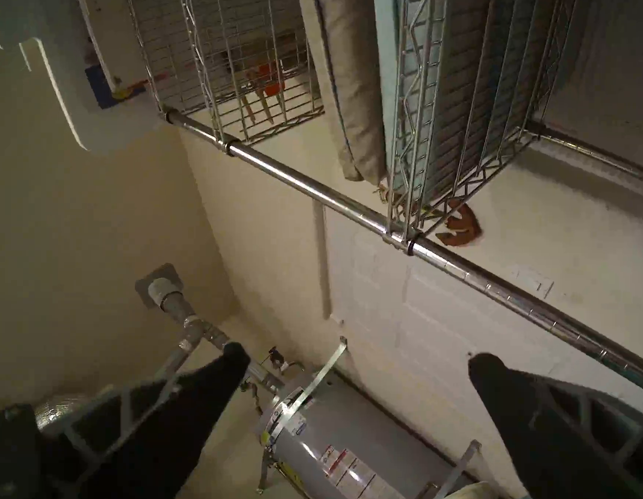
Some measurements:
(1) The post near (473, 266) — depth?
Solution: 38.5 cm, roughly.
(2) Is the spot at pixel (264, 354) more than 200 cm from where the picture was taken? Answer yes or no.
Solution: yes
(3) The spot at pixel (627, 12) or the spot at pixel (137, 89): which one is farther away from the camera?
Solution: The spot at pixel (137, 89) sits farther back.
(4) Need the closer of the spot at pixel (97, 24) and the spot at pixel (461, 431) to the camera.
Solution: That's the spot at pixel (97, 24).
(5) Which is closer to where the photo was taken from, the spot at pixel (150, 222) or the spot at pixel (260, 146)?
Solution: The spot at pixel (260, 146) is closer.
(6) Determine the distance from the spot at pixel (150, 222) to the post near (473, 266).
Solution: Somewhere around 235.2 cm.
